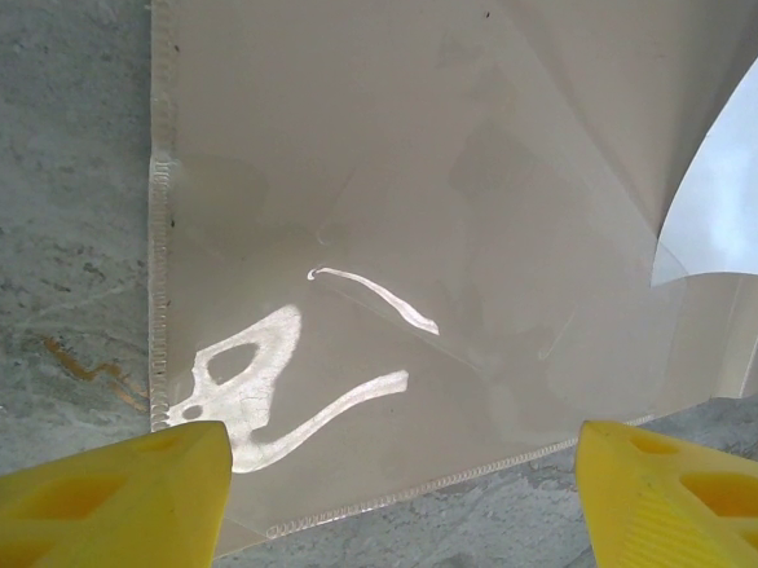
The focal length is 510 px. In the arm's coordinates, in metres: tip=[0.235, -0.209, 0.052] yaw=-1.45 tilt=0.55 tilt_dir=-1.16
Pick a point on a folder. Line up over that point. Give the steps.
Folder: at (402, 206)
Spot straight below the gripper: (321, 359)
Offset right in the picture ≈ 0.023 m
Offset up in the picture ≈ 0.037 m
Picture right, in the arm's axes = (cos(yaw), sin(yaw)) = (cos(-1.45), sin(-1.45)) = (0.121, -0.993)
Picture up, in the arm's axes = (-sin(yaw), cos(yaw)) = (0.993, 0.121)
Move = offset right × picture right + offset up × picture up = 0.023 × (0.121, -0.993) + 0.037 × (0.993, 0.121) = (0.040, -0.018) m
Goal = tip + move = (0.235, -0.209) + (0.040, -0.018) = (0.275, -0.227) m
Distance to move = √(0.040² + (-0.018)²) = 0.044 m
Lined up before the move (within 0.02 m)? 0.044 ≥ 0.02, so no
